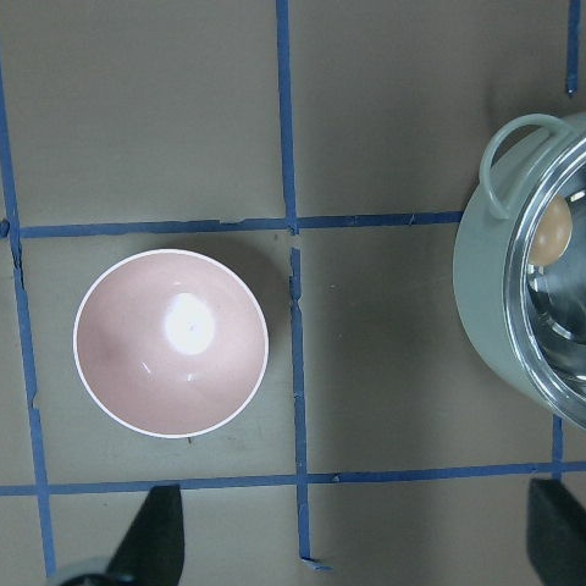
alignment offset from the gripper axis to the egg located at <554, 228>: 0.171 m right / 0.079 m up
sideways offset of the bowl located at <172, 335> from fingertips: 0.129 m left
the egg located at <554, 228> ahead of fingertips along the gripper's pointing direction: 0.267 m
